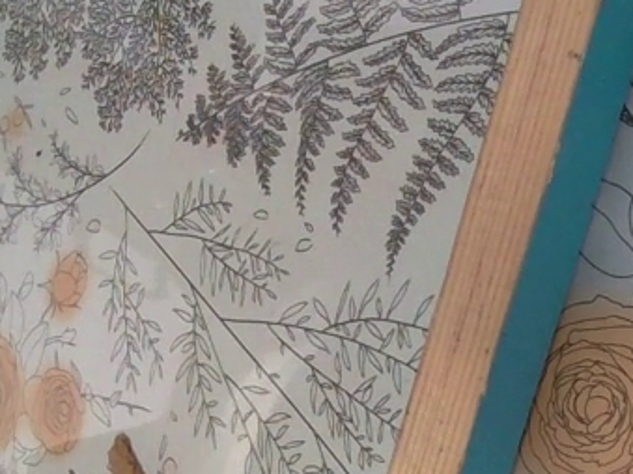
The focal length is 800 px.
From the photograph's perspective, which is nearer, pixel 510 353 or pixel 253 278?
pixel 510 353

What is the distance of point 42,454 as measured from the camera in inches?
9.96

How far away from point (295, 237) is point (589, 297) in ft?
0.245

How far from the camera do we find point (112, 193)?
24.4 centimetres

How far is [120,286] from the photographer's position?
9.31 inches

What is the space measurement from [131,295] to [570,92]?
0.146 m

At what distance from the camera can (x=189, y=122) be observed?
0.734 feet

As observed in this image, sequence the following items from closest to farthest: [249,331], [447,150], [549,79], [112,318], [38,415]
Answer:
[549,79], [447,150], [249,331], [112,318], [38,415]

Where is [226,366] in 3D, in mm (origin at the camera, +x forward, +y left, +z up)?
(202, 22, -33)

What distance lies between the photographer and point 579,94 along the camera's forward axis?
0.418ft

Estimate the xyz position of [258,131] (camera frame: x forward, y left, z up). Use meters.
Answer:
(0.205, 0.014, 0.026)

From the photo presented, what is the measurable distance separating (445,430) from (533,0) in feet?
0.239

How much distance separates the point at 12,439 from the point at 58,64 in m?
0.123

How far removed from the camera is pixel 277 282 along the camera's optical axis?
0.194 m

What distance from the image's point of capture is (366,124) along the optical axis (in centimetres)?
18.2

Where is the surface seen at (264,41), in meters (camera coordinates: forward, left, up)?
(0.208, 0.012, 0.048)

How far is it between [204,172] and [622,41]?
0.385 feet

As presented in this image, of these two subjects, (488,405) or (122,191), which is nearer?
(488,405)

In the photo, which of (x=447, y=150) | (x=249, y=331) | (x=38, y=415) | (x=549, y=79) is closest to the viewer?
(x=549, y=79)

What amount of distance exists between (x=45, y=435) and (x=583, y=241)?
184 millimetres

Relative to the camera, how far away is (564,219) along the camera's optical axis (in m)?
0.134

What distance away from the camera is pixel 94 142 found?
25.4cm

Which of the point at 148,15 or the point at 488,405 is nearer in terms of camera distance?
the point at 488,405
